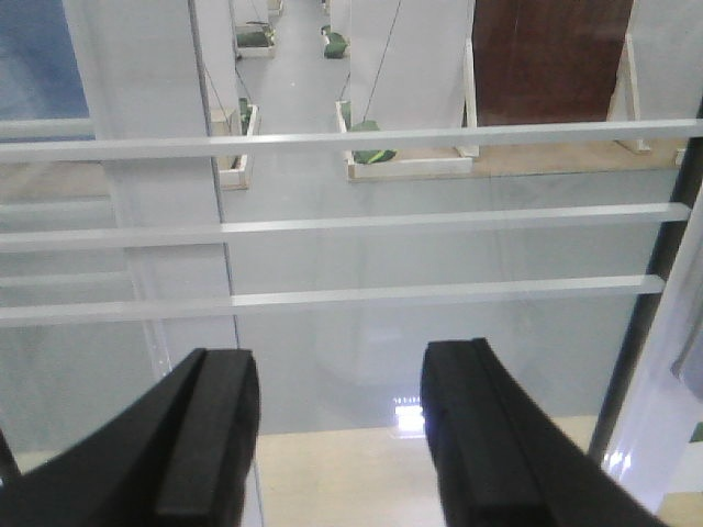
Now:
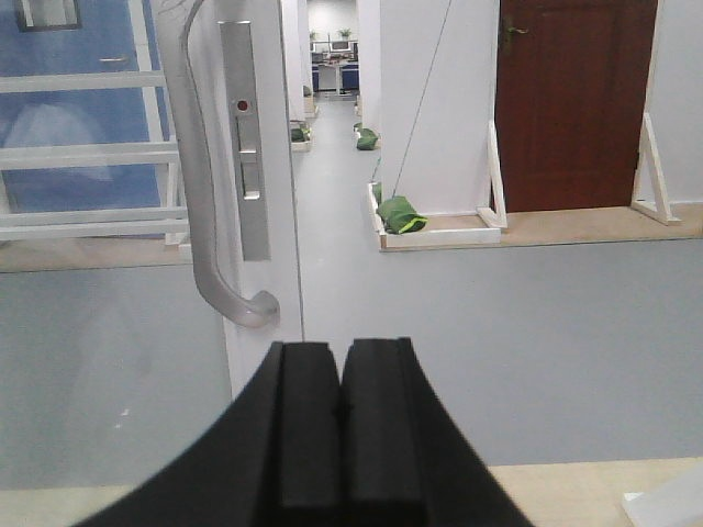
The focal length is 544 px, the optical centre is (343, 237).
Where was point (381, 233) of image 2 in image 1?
[350, 162]
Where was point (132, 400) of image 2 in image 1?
hidden
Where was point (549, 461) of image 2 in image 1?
hidden
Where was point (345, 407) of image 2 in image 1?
on the gripper
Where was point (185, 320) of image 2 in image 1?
hidden
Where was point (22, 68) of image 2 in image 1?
out of view
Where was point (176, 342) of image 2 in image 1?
hidden
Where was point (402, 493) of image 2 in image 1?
on the gripper
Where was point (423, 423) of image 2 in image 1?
on the gripper
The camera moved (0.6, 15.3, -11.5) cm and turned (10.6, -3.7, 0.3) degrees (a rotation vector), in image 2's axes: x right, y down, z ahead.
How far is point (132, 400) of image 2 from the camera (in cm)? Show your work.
Same point in image 1: hidden, so can't triangulate
Depth by eye: about 59.4 cm
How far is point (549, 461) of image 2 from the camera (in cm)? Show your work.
Same point in image 1: hidden, so can't triangulate
Depth by eye: about 134.4 cm
